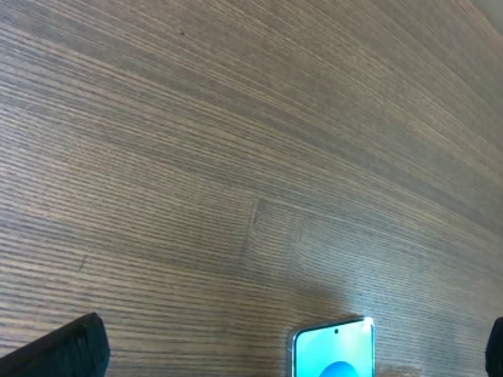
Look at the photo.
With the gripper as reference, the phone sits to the right.
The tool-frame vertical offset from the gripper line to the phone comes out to 13 centimeters down.
